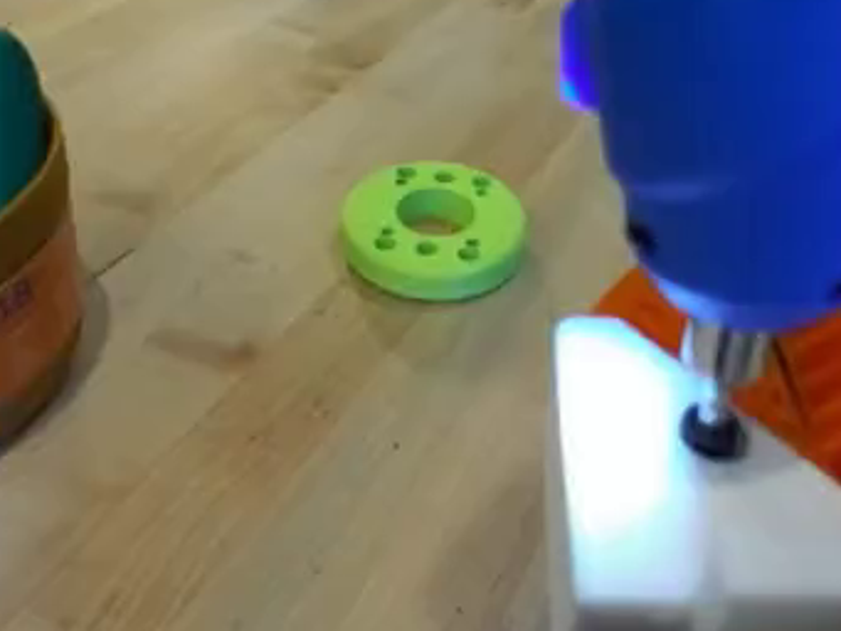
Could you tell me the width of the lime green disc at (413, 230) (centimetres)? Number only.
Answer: 8.5
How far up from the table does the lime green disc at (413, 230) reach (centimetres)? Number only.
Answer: 2.1
